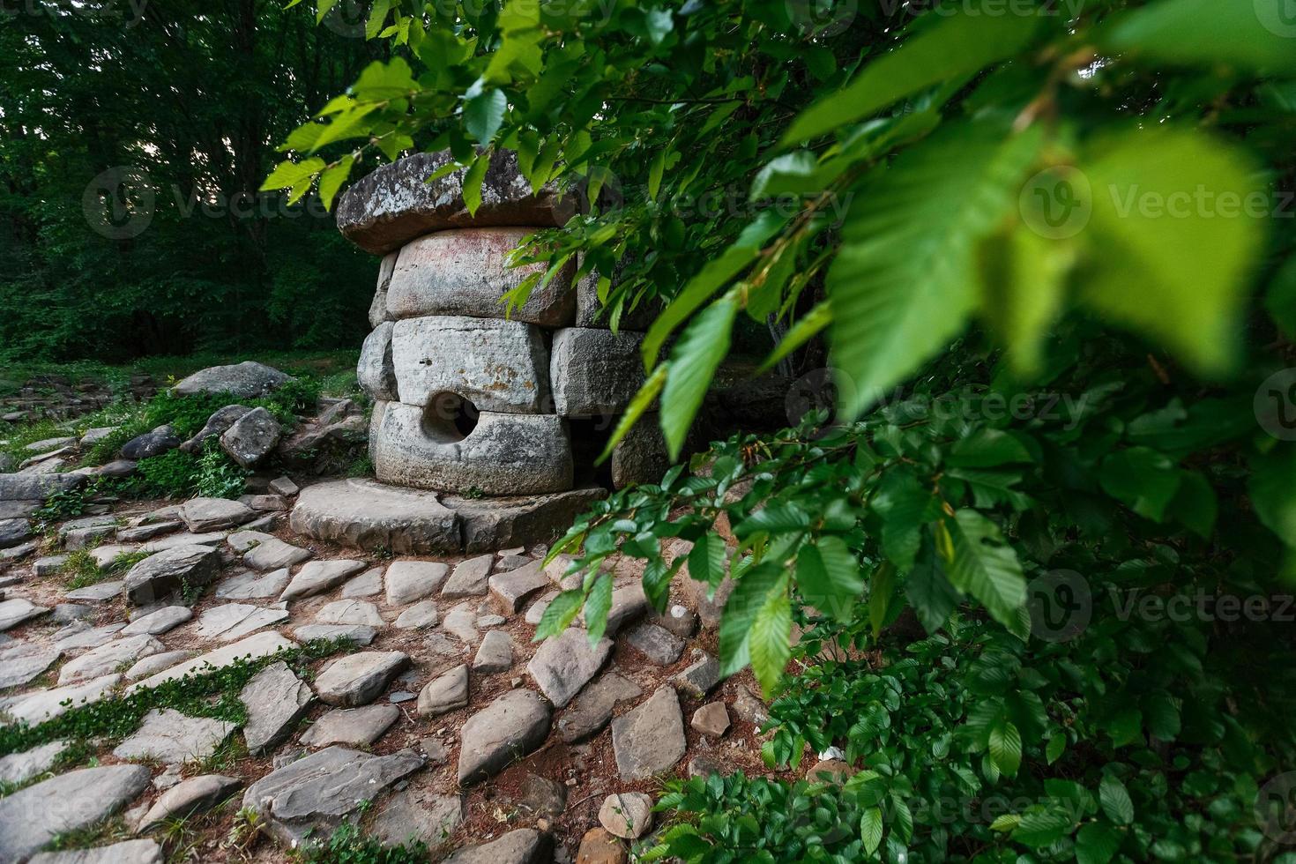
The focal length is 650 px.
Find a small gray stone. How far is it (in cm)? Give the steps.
Location: (352, 726)
Endpoints: (302, 737), (399, 714)
Size in the image = √((399 − 302)² + (737 − 714)²) = 100 px
True size ≈ 41.9 cm
Distance from the camera = focal length × true size / size in the image = 650 × 41.9 / 100 = 272.4 cm
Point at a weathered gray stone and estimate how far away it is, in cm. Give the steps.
Location: (441, 200)
Endpoints: (337, 207), (573, 197)
Size in the image = √((573 − 337)² + (207 − 197)²) = 236 px
True size ≈ 161.0 cm
Distance from the camera = focal length × true size / size in the image = 650 × 161.0 / 236 = 443.4 cm
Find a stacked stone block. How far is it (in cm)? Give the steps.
Location: (473, 345)
Endpoints: (400, 160), (546, 493)
Size in the image = √((546 − 400)² + (493 − 160)²) = 364 px
True size ≈ 250.9 cm
Distance from the camera = focal length × true size / size in the image = 650 × 250.9 / 364 = 448.0 cm
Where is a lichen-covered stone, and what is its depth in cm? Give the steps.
Location: (474, 279)
Endpoints: (394, 271), (574, 294)
Size in the image = √((574 − 394)² + (294 − 271)²) = 181 px
True size ≈ 125.7 cm
Distance from the camera = focal length × true size / size in the image = 650 × 125.7 / 181 = 451.4 cm
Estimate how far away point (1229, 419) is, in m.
1.284
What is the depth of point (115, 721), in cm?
270.2
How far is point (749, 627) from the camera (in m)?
1.349
